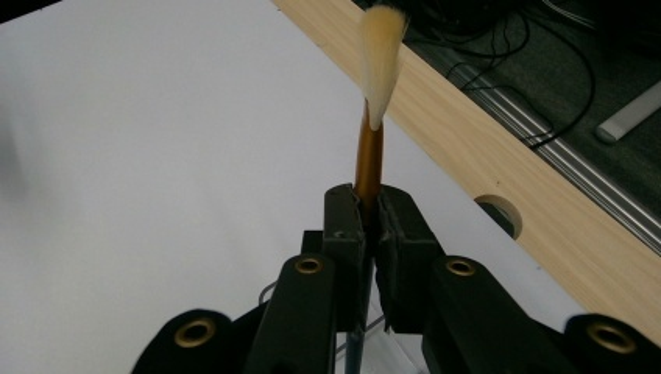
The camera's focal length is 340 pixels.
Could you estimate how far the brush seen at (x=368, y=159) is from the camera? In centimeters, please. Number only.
9.8
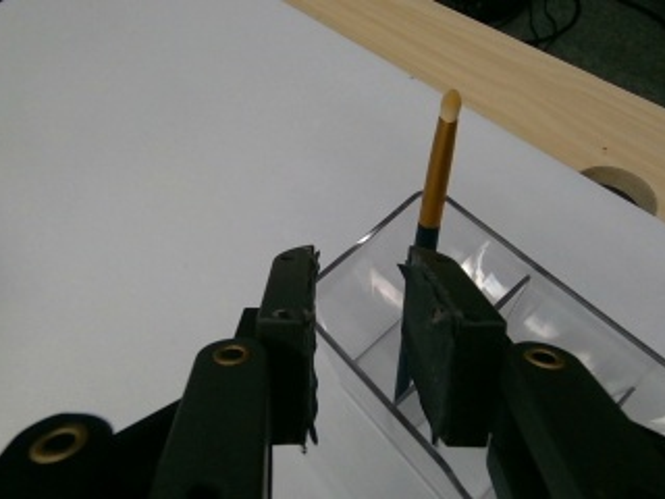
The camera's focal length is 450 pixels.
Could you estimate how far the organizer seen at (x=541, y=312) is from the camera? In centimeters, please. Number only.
22.7
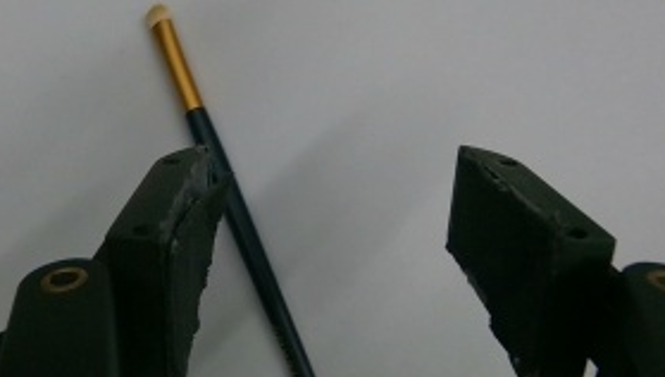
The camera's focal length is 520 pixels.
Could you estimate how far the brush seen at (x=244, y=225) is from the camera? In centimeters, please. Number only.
16.0
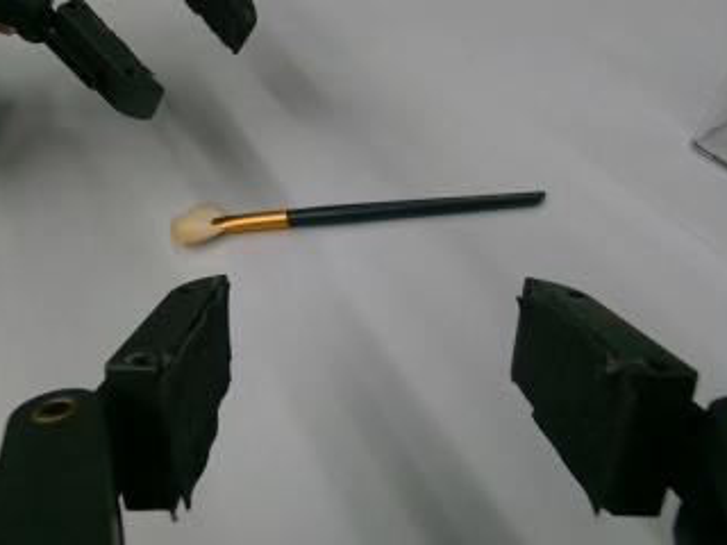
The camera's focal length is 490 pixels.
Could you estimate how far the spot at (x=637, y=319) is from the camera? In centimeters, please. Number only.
17.5
